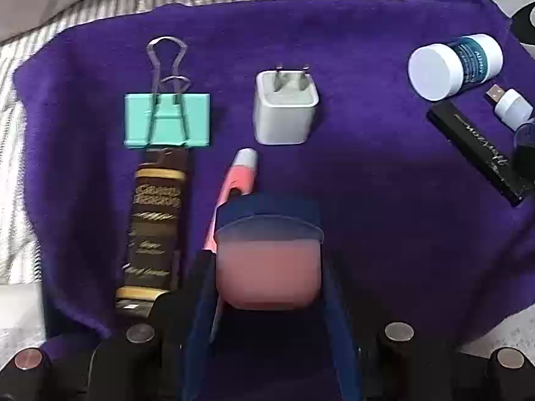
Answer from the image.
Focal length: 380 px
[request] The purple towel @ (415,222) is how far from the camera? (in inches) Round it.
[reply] It's roughly 7 inches from the lens.
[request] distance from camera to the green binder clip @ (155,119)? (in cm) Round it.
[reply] The camera is 18 centimetres from the green binder clip @ (155,119).
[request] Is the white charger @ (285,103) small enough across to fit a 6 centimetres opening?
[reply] yep
